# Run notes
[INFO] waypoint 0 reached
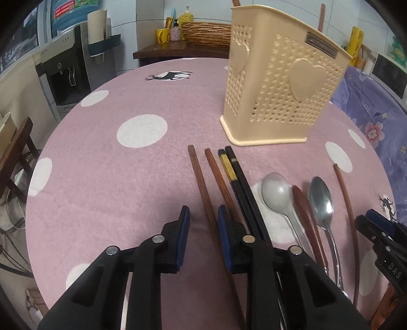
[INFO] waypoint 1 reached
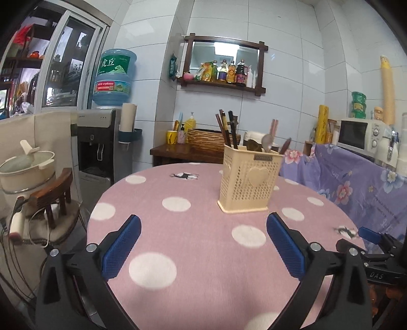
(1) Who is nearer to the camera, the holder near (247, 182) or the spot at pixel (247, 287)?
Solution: the spot at pixel (247, 287)
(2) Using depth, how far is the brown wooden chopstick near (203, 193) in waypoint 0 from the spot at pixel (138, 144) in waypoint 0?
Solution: 0.099 m
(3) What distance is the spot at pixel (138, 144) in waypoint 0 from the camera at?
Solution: 0.172 m
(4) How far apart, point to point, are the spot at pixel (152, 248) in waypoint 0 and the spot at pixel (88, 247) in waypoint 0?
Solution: 0.091 m
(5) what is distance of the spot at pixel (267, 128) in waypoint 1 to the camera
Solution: 1.290 m
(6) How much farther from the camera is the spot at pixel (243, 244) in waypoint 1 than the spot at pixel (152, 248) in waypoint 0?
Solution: 0.194 m
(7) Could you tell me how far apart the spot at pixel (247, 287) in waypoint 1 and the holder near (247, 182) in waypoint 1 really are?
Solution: 0.227 m
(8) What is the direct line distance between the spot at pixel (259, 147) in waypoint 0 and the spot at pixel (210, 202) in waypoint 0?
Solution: 0.097 m
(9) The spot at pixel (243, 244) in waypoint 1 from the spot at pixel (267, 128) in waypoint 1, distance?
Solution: 1.252 m
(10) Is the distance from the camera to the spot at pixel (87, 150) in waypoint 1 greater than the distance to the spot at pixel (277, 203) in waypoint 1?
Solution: yep
